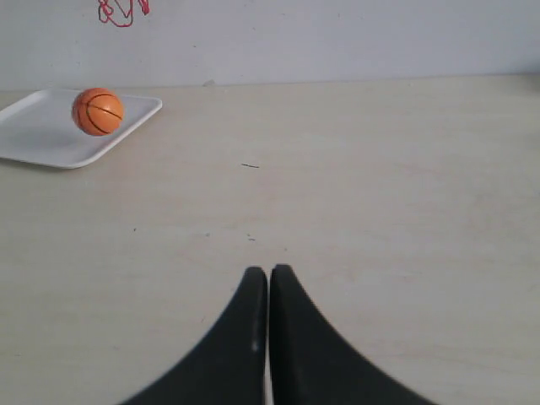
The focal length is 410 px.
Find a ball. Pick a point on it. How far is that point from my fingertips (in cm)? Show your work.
Where the fingertips would meet: pixel (267, 296), depth ≈ 12.0 cm
Ball: pixel (98, 111), depth ≈ 50.6 cm
Ahead = object depth - fingertip depth = 50.6 - 12.0 = 38.6 cm
Right of the fingertips ≈ -20.6 cm
Down from the fingertips ≈ -12.1 cm
Total distance = √(ahead² + right² + down²) = √(38.6² + (-20.6)² + (-12.1)²) = 45.4 cm
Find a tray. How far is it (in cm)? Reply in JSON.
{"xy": [35, 135], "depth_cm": 58.8}
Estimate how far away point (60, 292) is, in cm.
34.1
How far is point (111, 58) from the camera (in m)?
0.697
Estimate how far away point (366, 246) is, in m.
0.355
